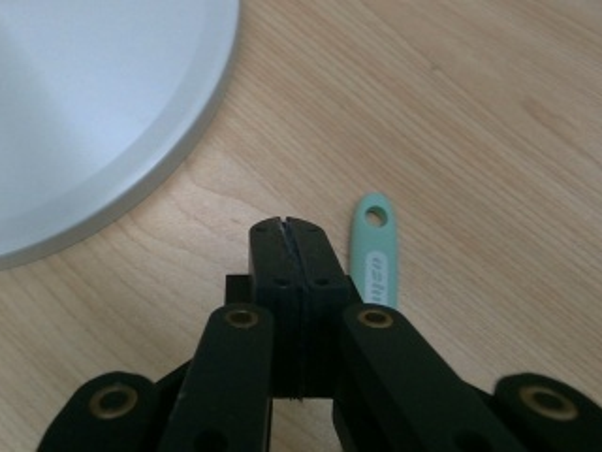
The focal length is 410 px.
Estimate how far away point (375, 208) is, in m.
0.137
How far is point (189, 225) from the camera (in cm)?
13.9
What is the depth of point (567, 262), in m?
0.136
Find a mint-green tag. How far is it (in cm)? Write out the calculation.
Position in the image: (373, 251)
Edge pixels: (350, 250), (396, 250)
Size in pixels = 396 - 350 = 46 px
Real size ≈ 1.5 cm
Depth = focal length * real size / size in pixels = 410 * 1.5 / 46 = 13.4 cm
